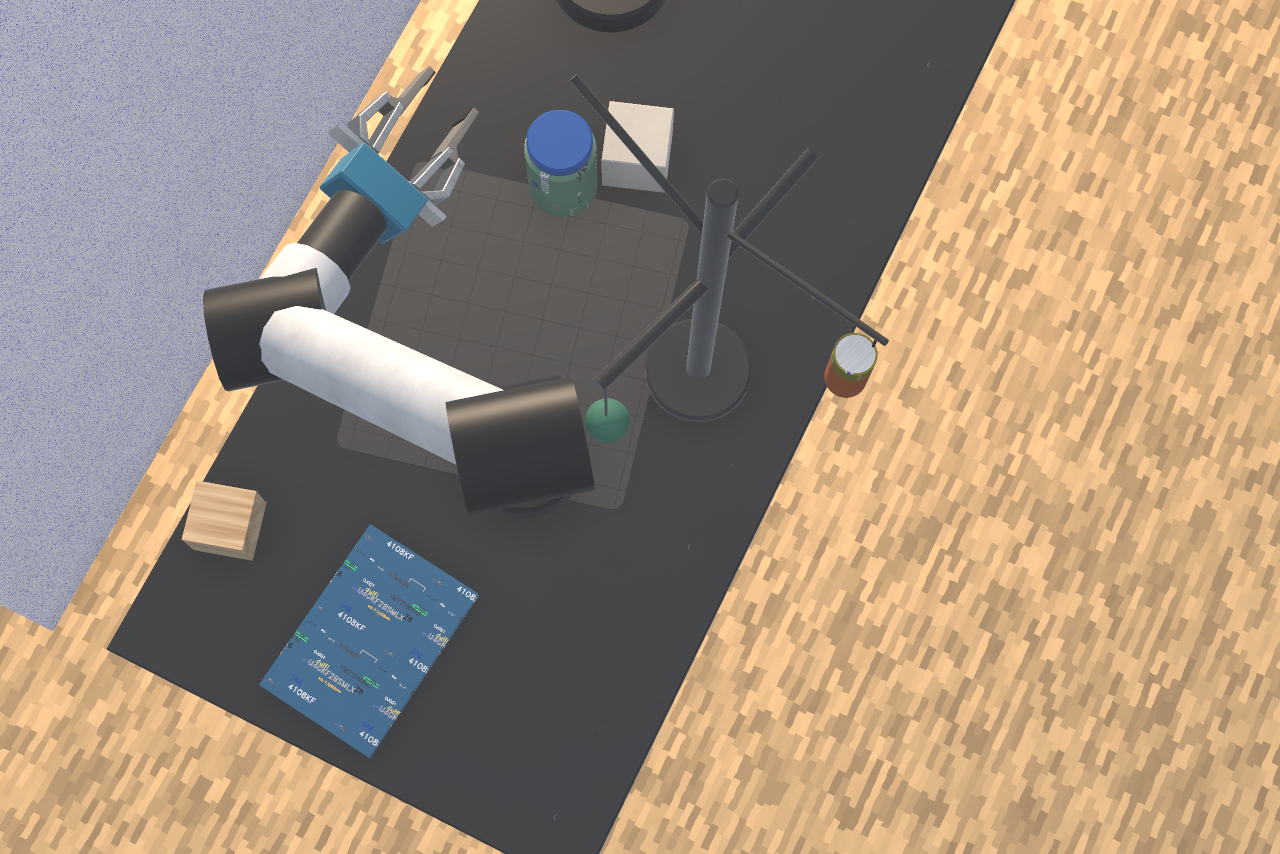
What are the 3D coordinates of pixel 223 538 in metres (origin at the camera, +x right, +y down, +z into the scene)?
(-0.387, 0.104, 1.693)

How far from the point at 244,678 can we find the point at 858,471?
46.82 inches

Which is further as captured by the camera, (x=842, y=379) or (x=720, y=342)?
(x=720, y=342)

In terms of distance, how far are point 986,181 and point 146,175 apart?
1.270 meters

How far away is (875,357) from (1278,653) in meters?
1.499

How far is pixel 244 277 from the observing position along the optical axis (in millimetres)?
2672

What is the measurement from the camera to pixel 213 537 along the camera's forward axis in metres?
1.693

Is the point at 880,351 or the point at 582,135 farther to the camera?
the point at 880,351

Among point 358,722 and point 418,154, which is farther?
point 418,154

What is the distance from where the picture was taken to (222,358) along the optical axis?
59.20 inches

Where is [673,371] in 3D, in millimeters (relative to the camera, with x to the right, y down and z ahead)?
(33, -54, 1776)

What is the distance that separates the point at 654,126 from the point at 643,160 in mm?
377

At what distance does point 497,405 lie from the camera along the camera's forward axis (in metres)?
1.331

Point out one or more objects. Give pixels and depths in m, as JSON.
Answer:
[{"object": "battery", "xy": [850, 365], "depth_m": 1.347}, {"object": "cube", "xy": [648, 135], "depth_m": 1.788}]

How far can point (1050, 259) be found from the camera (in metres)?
2.752

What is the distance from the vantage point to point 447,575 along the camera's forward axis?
1.727 m

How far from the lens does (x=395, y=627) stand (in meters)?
1.714

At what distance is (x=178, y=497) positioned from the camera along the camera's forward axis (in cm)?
264.3
